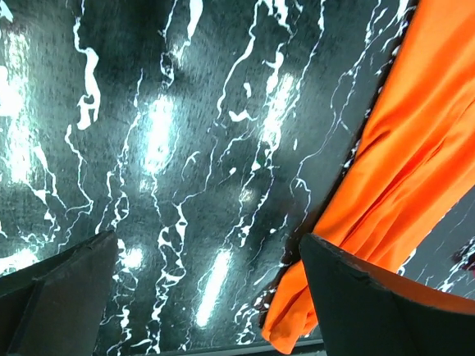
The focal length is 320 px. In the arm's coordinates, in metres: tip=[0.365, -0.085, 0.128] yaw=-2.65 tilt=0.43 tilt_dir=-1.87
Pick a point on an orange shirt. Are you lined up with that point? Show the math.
Orange shirt: at (409, 164)
Going straight down, the gripper lands at: (164, 145)
Gap right in the image ~ 0.232 m
Gap up in the image ~ -0.037 m
Image right, in the arm's axes = (cos(yaw), sin(yaw)) = (cos(-2.65), sin(-2.65)) = (-0.882, -0.472)
Image up, in the arm's axes = (-sin(yaw), cos(yaw)) = (0.472, -0.882)
Move = gap right * image right + gap up * image up = 0.232 * (-0.882, -0.472) + (-0.037) * (0.472, -0.882) = (-0.222, -0.077) m
Goal = tip + move = (0.365, -0.085) + (-0.222, -0.077) = (0.143, -0.162) m
Length of the move = sqrt((-0.222)**2 + (-0.077)**2) = 0.235 m
Lined up (within 0.02 m)? 0.235 >= 0.02, so no
